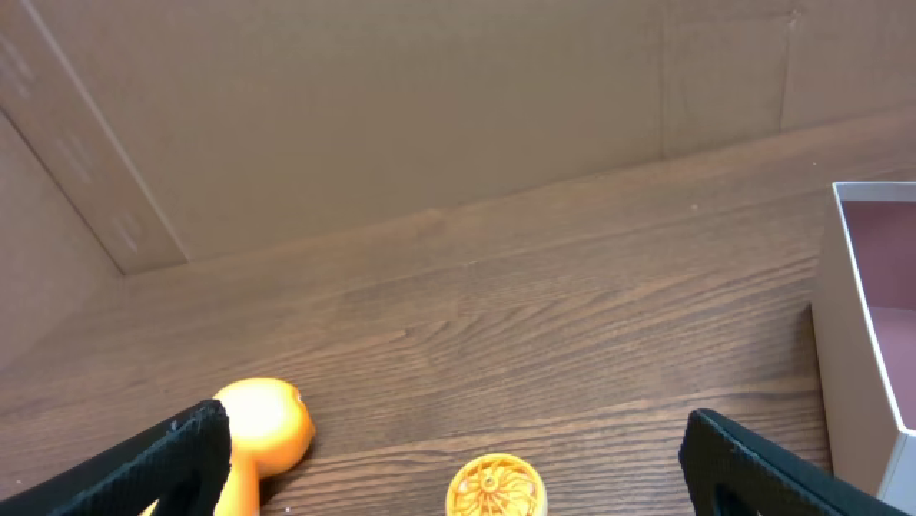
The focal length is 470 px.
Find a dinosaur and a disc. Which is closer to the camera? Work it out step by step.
Dinosaur: pixel (258, 430), depth ≈ 27.6 cm
Disc: pixel (495, 489), depth ≈ 23.5 cm
Compare the depths: 23.5 < 27.6
Closer to the camera: disc
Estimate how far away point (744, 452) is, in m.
0.075
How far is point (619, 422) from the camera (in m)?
0.280
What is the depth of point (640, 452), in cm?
26.1
